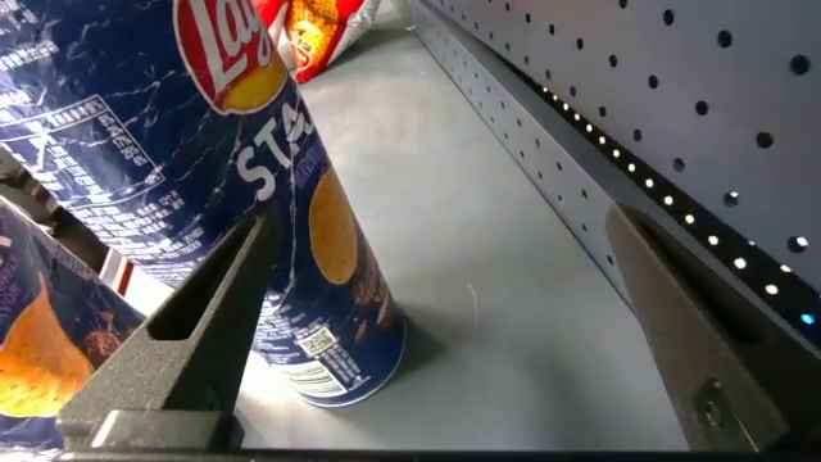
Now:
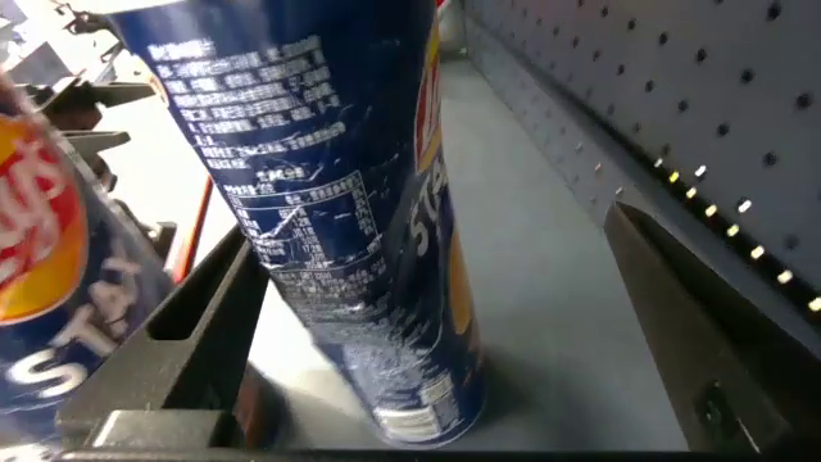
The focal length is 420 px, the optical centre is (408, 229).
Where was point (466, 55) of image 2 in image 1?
[413, 32]
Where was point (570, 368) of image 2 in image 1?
[492, 318]
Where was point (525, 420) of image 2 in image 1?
[445, 371]
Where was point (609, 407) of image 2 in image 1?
[528, 350]
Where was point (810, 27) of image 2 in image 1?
out of view
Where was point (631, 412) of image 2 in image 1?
[549, 353]
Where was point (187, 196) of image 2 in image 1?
hidden
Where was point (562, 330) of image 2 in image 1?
[487, 282]
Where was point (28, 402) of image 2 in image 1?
out of view
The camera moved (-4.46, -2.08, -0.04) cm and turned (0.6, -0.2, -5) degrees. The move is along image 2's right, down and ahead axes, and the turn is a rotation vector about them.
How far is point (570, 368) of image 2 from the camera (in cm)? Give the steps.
Same point in image 1: (492, 318)
Lens distortion: small
Without the rotation = (492, 318) rotated by (-0.6, 0.2, 5) degrees = (485, 330)
Shift in x = 485 - 570 = -85 px
Pixels from centre = 485 - 408 = 77 px
Depth = (focal length × move right - pixels from centre × move ahead) / shift = (420 × (-4.46) - 77 × (-0.04)) / (-85) = (-1873.2 - (-3.08)) / (-85) = -1870.12 / (-85) = 22.0 cm
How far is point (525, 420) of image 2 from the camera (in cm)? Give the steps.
Same point in image 1: (445, 371)
Lens distortion: small
Without the rotation = (445, 371) rotated by (-0.6, 0.2, 5) degrees = (434, 379)
Shift in x = 434 - 525 = -91 px
Pixels from centre = 434 - 408 = 26 px
Depth = (focal length × move right - pixels from centre × move ahead) / shift = (420 × (-4.46) - 26 × (-0.04)) / (-91) = (-1873.2 - (-1.04)) / (-91) = -1872.16 / (-91) = 20.6 cm
